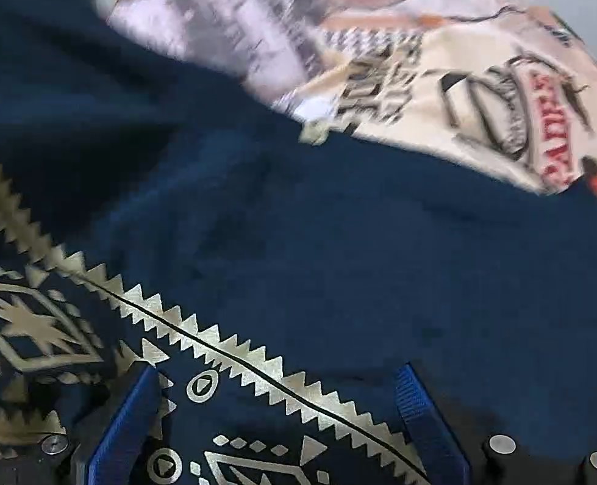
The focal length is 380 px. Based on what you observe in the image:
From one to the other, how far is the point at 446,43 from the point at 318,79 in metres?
0.14

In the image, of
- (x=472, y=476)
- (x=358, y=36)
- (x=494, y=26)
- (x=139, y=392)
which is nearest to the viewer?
(x=472, y=476)

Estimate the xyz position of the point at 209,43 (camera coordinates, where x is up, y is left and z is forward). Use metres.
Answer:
(0.220, 0.093, 0.362)

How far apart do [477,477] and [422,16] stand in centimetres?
48.7

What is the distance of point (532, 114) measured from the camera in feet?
0.93

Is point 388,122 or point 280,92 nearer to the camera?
point 388,122

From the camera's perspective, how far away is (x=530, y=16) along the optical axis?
36.6cm

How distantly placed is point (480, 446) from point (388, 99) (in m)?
0.30

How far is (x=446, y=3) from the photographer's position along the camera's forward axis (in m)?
0.40

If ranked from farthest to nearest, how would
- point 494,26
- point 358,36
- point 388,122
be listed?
point 358,36, point 494,26, point 388,122

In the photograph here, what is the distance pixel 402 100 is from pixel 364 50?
111 mm

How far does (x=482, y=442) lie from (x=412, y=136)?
235mm

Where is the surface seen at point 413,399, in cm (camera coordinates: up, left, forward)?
(-4.4, -3.3, 9.7)

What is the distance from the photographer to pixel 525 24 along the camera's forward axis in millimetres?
346

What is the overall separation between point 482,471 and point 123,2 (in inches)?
21.32

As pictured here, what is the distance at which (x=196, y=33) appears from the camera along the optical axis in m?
0.36

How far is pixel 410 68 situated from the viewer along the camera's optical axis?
0.33 metres

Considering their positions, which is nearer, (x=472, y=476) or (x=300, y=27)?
(x=472, y=476)

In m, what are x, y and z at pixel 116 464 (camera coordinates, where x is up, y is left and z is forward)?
(-0.051, 0.042, 0.069)

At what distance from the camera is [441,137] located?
10.69 inches

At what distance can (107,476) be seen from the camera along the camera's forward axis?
0.06m

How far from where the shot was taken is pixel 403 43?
35.1 centimetres

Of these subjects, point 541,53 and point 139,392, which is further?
point 541,53
